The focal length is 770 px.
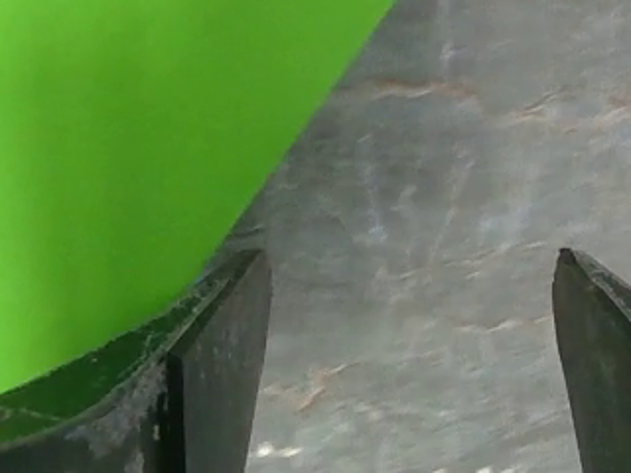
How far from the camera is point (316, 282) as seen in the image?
0.165 m

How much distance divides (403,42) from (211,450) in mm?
85

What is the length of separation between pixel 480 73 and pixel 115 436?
0.112m

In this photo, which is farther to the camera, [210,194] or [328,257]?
[328,257]

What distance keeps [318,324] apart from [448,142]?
0.048 metres

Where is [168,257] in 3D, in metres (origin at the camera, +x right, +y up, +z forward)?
(-0.022, -0.003, 0.120)

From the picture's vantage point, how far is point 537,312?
0.617ft

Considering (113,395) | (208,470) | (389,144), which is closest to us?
(113,395)

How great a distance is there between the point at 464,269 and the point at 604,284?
2.36 inches

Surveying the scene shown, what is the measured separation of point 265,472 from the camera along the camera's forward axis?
0.177m

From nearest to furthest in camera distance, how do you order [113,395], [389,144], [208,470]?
[113,395] < [208,470] < [389,144]

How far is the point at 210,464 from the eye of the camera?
4.42 inches

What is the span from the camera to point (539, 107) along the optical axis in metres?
0.168

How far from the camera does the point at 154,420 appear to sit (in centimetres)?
9.0

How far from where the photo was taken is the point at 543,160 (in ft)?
0.569

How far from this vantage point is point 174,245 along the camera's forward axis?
12.0 cm

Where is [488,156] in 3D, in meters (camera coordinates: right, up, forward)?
(0.039, 0.018, 0.168)

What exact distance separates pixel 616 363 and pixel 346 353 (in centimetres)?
7.9

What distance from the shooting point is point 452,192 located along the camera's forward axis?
168 mm

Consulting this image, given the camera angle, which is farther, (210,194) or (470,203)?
(470,203)

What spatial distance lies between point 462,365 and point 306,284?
0.048m

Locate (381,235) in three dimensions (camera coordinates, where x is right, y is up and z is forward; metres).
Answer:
(0.014, 0.000, 0.166)

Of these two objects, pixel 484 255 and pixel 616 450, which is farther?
pixel 484 255
